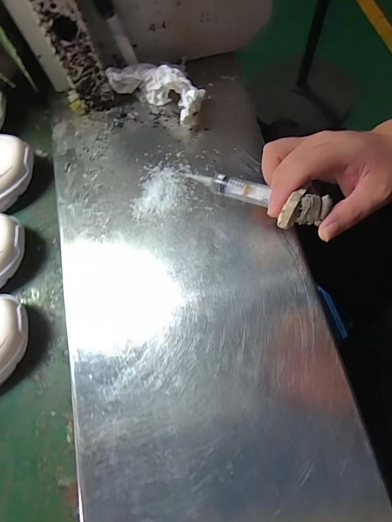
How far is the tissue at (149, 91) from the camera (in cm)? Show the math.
Opposite edges: (107, 68), (198, 113)
Physical span ≈ 11.4 cm
Apparent span = √((198 − 107)² + (113 − 68)²) = 102 px
Focal length ≈ 320 px
Depth = focal length × physical span ÷ apparent span = 320 × 11.4 ÷ 102 = 35.8 cm
